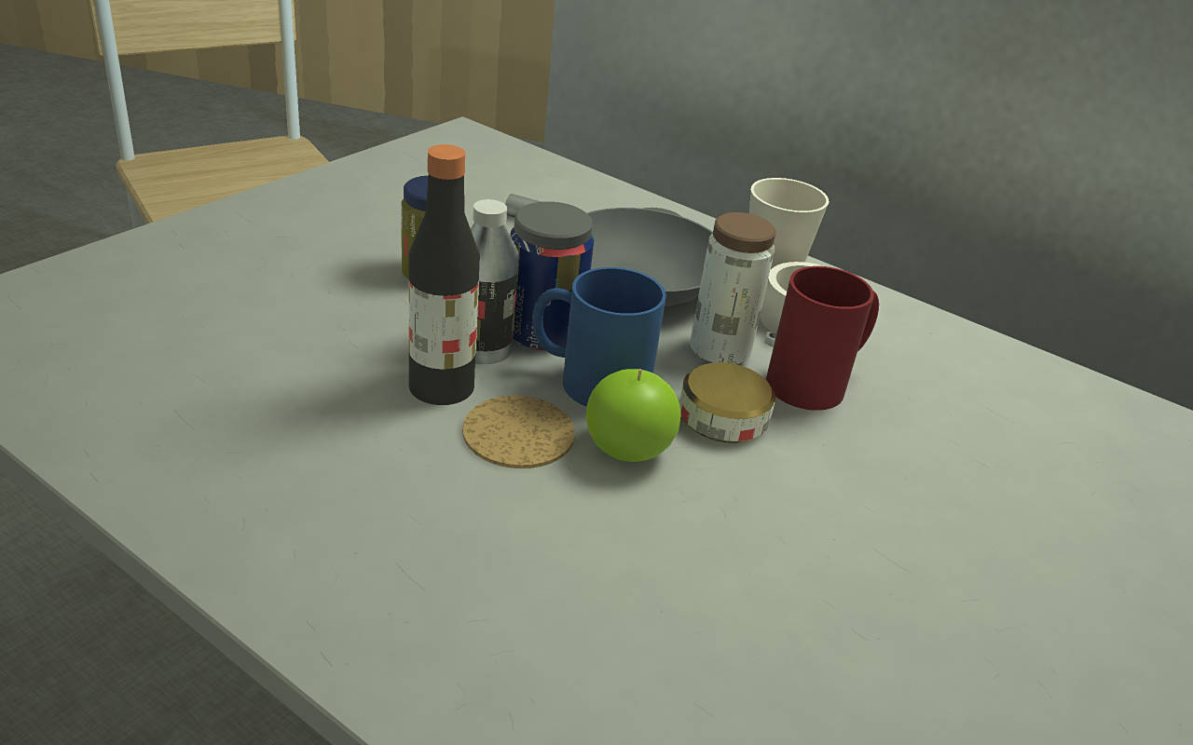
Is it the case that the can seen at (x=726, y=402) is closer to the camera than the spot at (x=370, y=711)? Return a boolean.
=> False
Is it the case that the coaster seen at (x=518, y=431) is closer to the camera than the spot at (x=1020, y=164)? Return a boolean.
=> True
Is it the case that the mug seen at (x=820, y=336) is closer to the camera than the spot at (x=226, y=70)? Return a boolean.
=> True
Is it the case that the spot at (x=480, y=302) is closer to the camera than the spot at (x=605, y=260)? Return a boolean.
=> True
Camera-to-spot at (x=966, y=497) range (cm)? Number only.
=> 89.5
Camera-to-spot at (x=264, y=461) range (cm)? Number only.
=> 84.0
